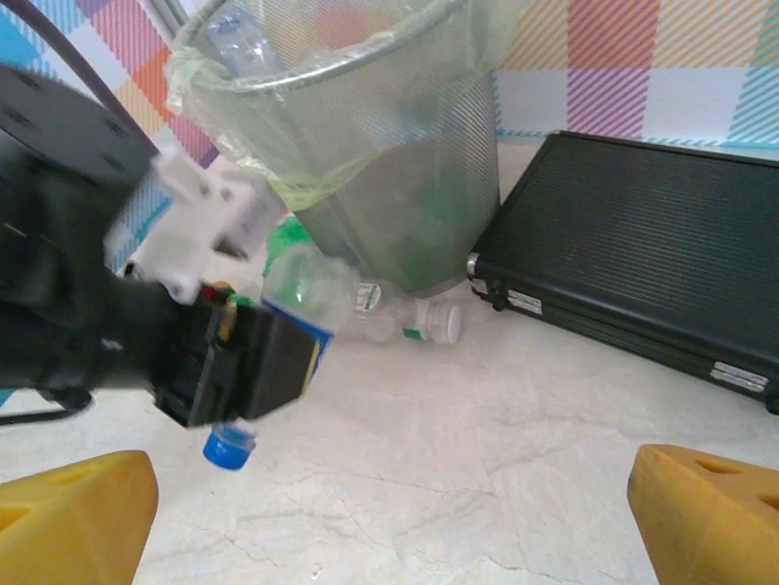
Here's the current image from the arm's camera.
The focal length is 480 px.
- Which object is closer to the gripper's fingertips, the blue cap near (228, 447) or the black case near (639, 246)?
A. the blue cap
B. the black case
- A.
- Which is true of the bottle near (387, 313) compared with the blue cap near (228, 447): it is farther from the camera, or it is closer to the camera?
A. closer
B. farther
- B.
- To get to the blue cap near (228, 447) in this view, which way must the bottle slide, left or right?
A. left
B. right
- A.
